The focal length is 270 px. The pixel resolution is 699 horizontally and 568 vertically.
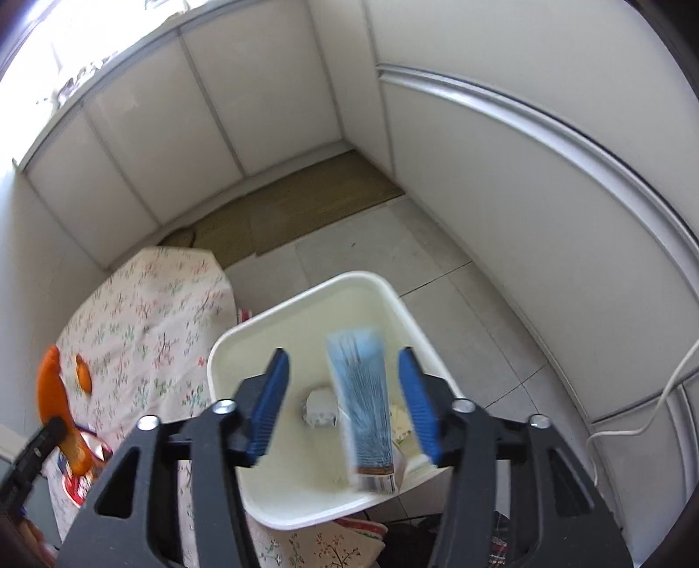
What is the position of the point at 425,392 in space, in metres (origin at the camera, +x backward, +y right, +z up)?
(-0.086, 0.028, -0.036)

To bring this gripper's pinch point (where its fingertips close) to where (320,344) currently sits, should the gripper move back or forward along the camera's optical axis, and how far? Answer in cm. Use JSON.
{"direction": "forward", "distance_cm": 21.6}

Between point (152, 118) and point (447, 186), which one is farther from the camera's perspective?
point (152, 118)

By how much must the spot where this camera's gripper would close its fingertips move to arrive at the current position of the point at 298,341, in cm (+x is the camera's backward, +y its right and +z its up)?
(-19.5, -5.7, -2.8)

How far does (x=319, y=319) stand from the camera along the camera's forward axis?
315mm

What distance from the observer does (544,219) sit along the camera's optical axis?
0.882ft

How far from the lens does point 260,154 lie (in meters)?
0.855

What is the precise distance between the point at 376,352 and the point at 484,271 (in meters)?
0.473

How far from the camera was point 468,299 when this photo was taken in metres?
0.536

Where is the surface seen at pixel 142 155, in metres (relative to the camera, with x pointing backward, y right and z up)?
(-0.646, -0.692, 0.459)

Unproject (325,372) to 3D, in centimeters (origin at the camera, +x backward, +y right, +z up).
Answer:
(-42.3, -3.0, -13.6)

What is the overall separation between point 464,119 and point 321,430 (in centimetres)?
56.4

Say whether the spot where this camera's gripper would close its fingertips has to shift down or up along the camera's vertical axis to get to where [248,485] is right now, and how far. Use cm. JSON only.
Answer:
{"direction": "down", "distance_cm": 14.9}

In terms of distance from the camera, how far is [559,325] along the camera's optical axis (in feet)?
1.003

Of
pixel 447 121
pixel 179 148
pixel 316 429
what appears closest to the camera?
pixel 447 121

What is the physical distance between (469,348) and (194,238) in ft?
3.186

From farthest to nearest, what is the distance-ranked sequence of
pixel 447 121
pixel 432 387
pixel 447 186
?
pixel 447 186 → pixel 447 121 → pixel 432 387

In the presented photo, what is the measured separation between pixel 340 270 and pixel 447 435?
1.976 ft

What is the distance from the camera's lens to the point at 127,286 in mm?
405

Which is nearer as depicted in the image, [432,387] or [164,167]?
[432,387]

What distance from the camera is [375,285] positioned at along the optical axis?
288mm

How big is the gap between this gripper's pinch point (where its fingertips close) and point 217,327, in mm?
262

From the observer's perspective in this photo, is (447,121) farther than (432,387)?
Yes

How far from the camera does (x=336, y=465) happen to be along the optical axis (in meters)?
0.393

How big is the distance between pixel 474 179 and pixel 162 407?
55.6 centimetres

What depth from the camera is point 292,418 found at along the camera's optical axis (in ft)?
1.402

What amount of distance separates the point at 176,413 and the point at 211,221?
0.870 m
